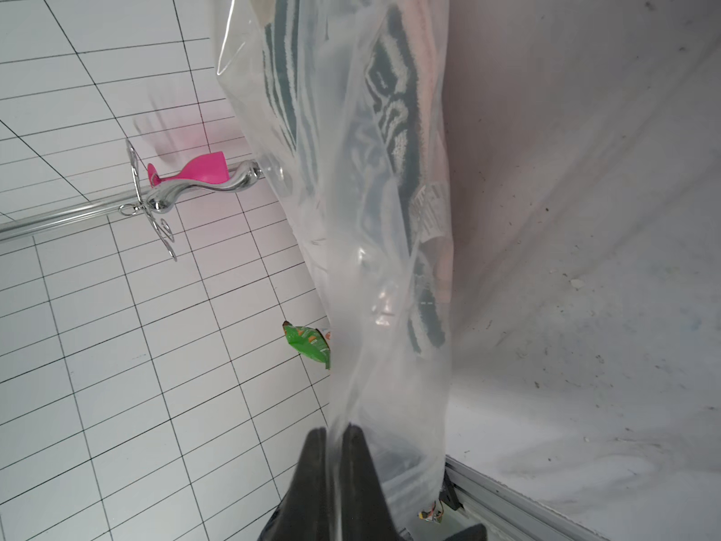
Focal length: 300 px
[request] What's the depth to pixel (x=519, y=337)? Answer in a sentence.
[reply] Along the camera's viewing axis, pixel (x=519, y=337) is 26 cm out.
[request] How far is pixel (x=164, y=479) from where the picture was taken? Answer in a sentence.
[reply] The image puts pixel (x=164, y=479) at a depth of 67 cm.
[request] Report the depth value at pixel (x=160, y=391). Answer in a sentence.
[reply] Pixel (x=160, y=391) is at a depth of 71 cm.
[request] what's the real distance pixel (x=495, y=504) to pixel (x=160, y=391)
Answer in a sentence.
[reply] Pixel (x=495, y=504) and pixel (x=160, y=391) sit about 73 cm from each other.
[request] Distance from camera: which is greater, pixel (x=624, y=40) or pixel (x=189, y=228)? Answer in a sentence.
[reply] Of the pair pixel (x=624, y=40) and pixel (x=189, y=228), the one farther out is pixel (x=189, y=228).
